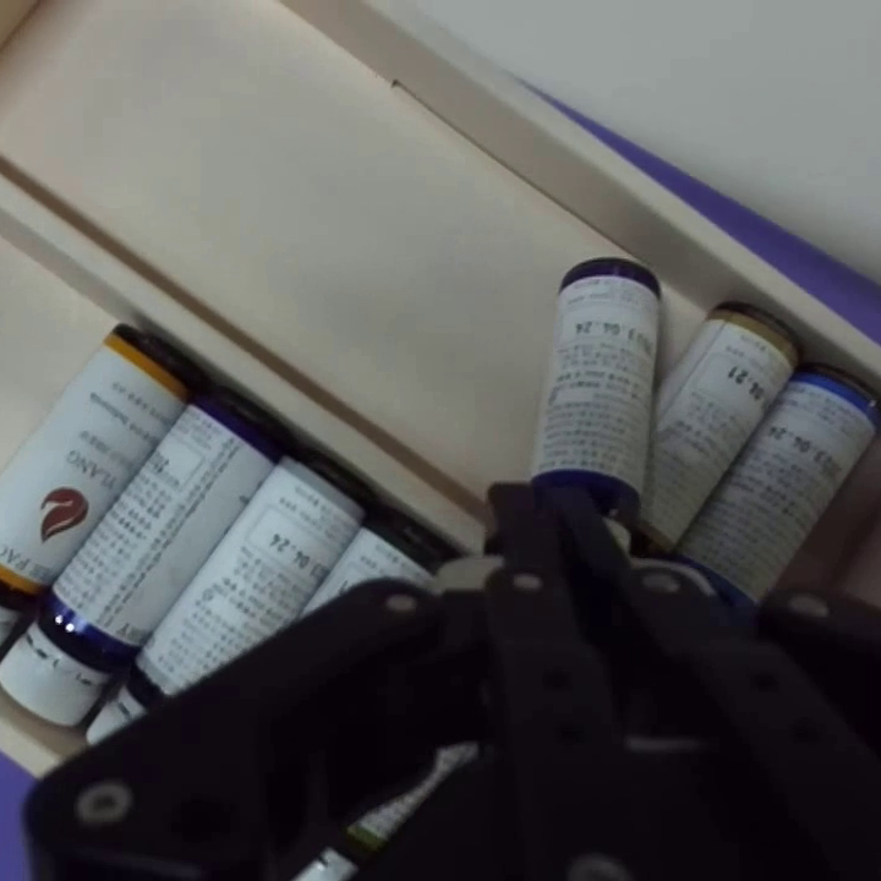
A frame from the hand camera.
**Okay, and how long is the white cap at (53, 683)?**
approx. 0.8in

**Can I get the width of the white cap at (53, 683)?**
approx. 0.5in

